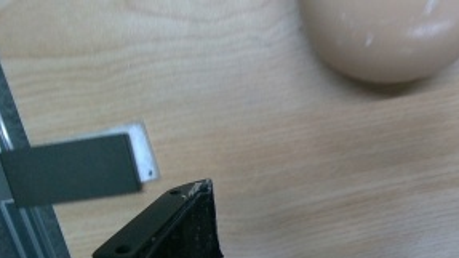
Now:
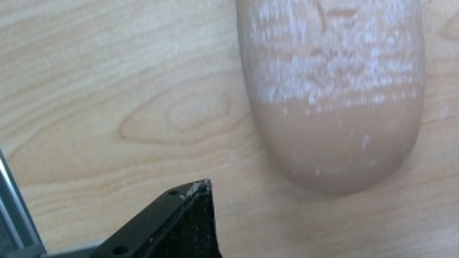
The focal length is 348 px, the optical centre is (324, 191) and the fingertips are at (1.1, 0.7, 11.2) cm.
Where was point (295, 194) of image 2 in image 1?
[329, 93]
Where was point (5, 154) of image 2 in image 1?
out of view
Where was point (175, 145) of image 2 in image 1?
[192, 21]
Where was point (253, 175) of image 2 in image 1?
[282, 66]
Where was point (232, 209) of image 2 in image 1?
[254, 105]
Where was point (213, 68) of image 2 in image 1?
out of view
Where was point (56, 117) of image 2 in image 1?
out of view
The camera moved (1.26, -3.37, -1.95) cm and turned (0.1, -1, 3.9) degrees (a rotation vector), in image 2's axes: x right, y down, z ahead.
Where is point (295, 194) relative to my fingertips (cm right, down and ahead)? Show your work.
Match in image 1: (329, 93)
Lens distortion: small
Corrected for the turn = (329, 93) rotated by (-0.1, 1, -3.9) degrees = (328, 93)
Disparity in y = 93 - 194 = -101 px
Pixels from centre = 93 - 191 = -98 px
Depth = (focal length * move down - pixels from centre * move ahead) / disparity = (348 * (-3.37) - (-98) * (-1.95)) / (-101) = (-1172.76 - 191.1) / (-101) = -1363.86 / (-101) = 13.5 cm
Right of the camera = (x - centre x) * depth / focal length = (295 - 324) * 13.5 / 348 = -1.1 cm
Down from the camera = (y - centre y) * depth / focal length = (194 - 191) * 13.5 / 348 = 0.1 cm
Offset = (right, down, depth) - fingertips = (-1.1, 0.1, 13.5) - (1.1, 0.7, 11.2) = (-2.2, -0.6, 2.3) cm
Would the fingertips close on that exact spot? no
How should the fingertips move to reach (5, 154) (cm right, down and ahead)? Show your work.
Match in image 1: out of view, so can't triangulate
Depth by eye ~ 13.1 cm
Right of the camera ~ -12.2 cm
Down from the camera ~ -1.4 cm
Offset = (right, down, depth) - fingertips = (-12.2, -1.4, 13.1) - (1.1, 0.7, 11.2) = (-13.3, -2.1, 1.9) cm
Would the fingertips close on that exact spot? no
